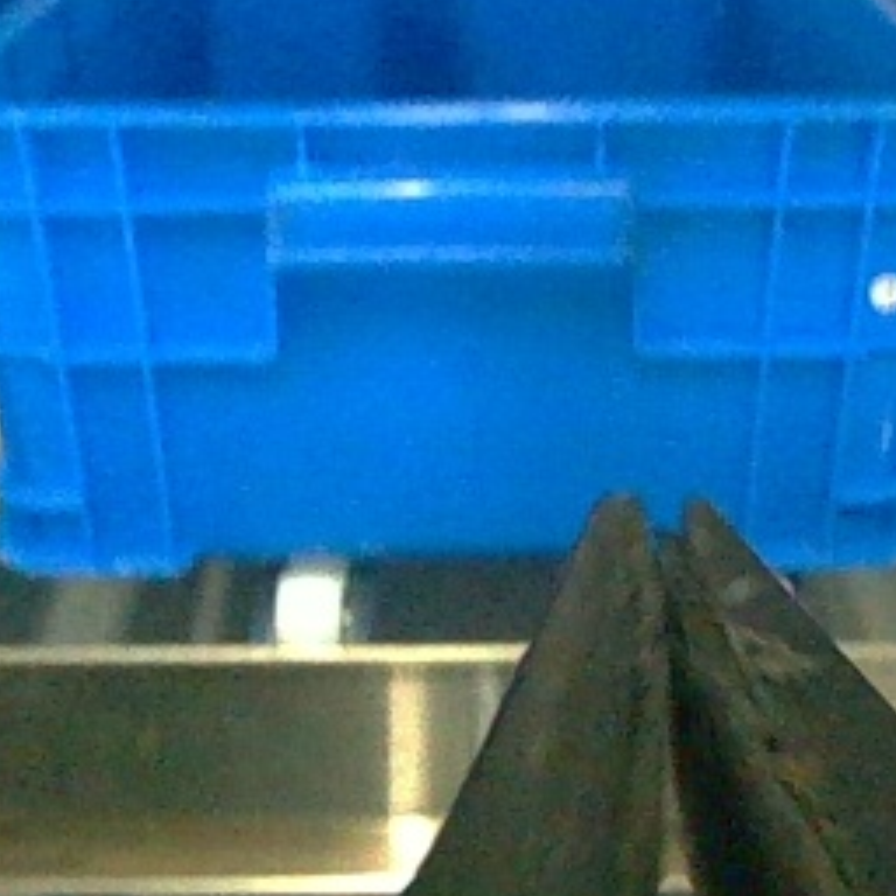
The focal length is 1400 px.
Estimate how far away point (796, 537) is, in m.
0.45
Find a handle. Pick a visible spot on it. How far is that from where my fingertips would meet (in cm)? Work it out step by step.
Where the fingertips would meet: pixel (612, 615), depth: about 10.1 cm
Handle: pixel (330, 222), depth: about 37.6 cm
Ahead = object depth - fingertip depth = 37.6 - 10.1 = 27.5 cm
Right of the fingertips: about -5.2 cm
Down from the fingertips: about -4.4 cm
Distance = sqrt(ahead^2 + right^2 + down^2) = sqrt(27.5^2 + (-5.2)^2 + (-4.4)^2) = 28.3 cm
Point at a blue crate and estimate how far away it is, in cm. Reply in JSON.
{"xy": [400, 215], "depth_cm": 37.6}
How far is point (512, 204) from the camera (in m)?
0.38
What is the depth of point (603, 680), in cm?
8.0
